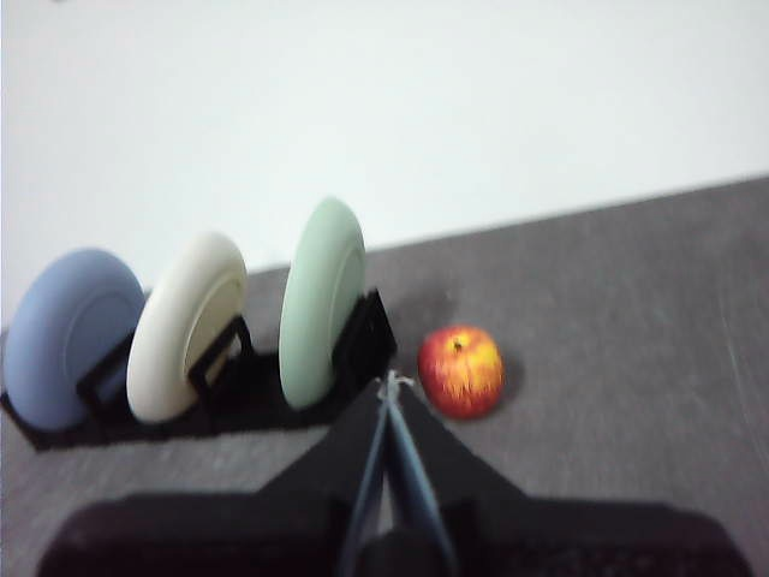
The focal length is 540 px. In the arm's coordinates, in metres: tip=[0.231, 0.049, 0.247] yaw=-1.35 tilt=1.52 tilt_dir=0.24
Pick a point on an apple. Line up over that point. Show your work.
Apple: pixel (460, 372)
Going straight down, the gripper lands: below the image
Gap right in the image ≈ 0.012 m
Gap up in the image ≈ 0.248 m
Image right, in the arm's axes = (cos(yaw), sin(yaw)) = (cos(-1.35), sin(-1.35)) = (0.219, -0.976)
Image up, in the arm's axes = (-sin(yaw), cos(yaw)) = (0.976, 0.219)
Move = gap right * image right + gap up * image up = 0.012 * (0.219, -0.976) + 0.248 * (0.976, 0.219) = (0.245, 0.043) m
New position = tip + move = (0.231, 0.049) + (0.245, 0.043) = (0.476, 0.092) m
Distance to move = sqrt(0.245^2 + 0.043^2) = 0.249 m
Lined up already (within 0.02 m)? 0.249 >= 0.02, so no
